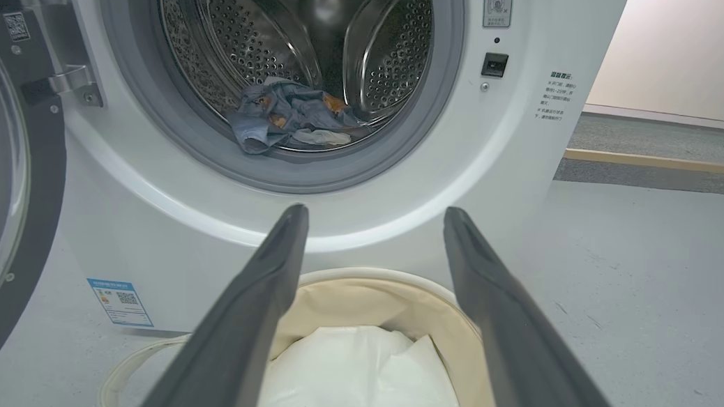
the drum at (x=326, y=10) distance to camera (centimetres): 61.9
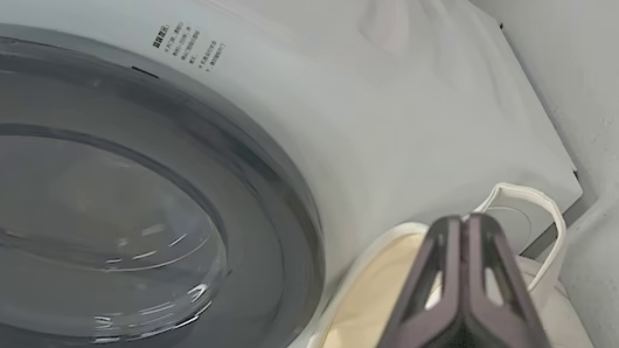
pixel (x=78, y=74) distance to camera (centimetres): 47.5
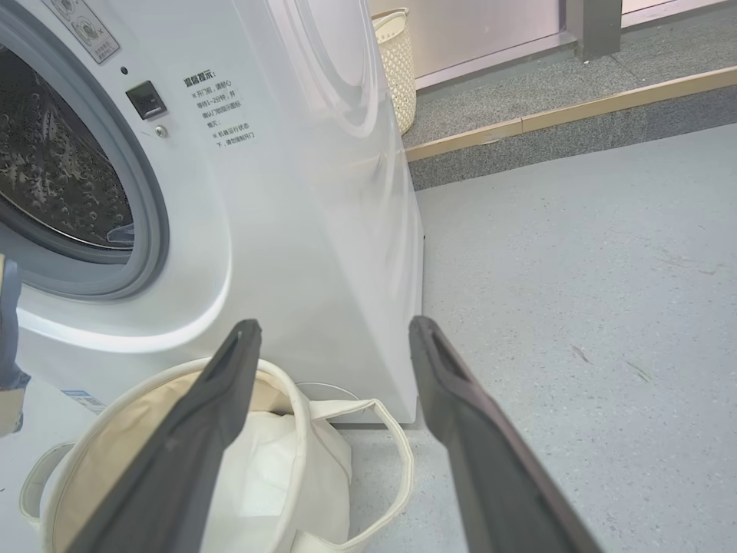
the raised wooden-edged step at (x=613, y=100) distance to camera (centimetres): 84.0
